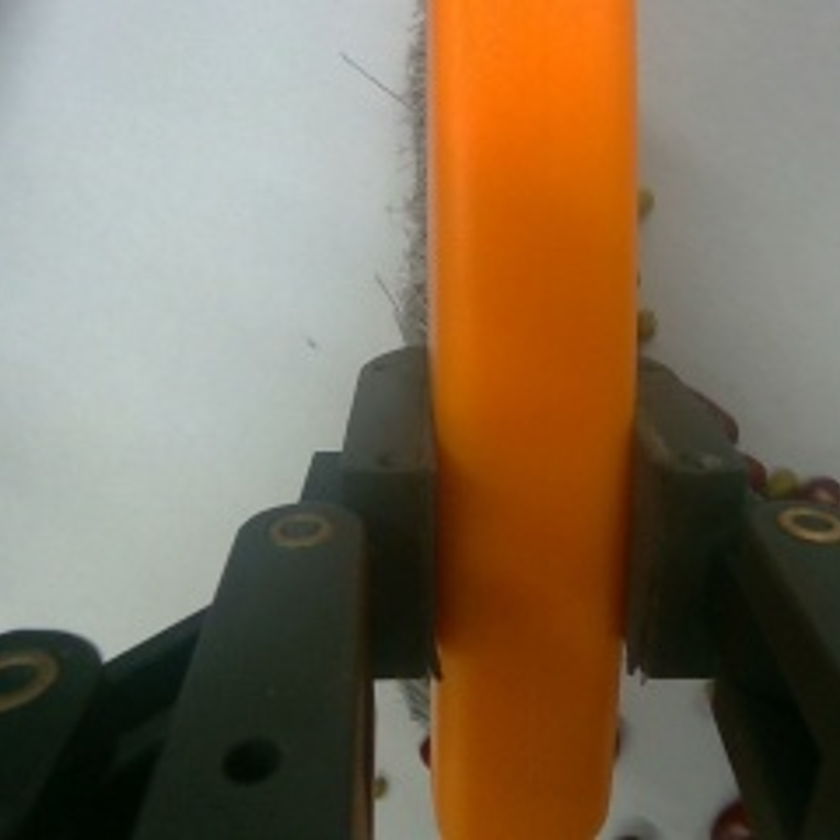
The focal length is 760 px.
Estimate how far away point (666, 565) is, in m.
0.077
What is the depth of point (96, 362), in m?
0.184
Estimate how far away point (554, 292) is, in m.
0.078
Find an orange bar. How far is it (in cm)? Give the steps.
Pixel: (530, 173)
Endpoints: (435, 419), (631, 419)
Span in pixels = 631 - 435 = 196 px
Actual span ≈ 2.1 cm
Distance from the camera = focal length × actual span / span in pixels = 760 × 2.1 / 196 = 8.1 cm
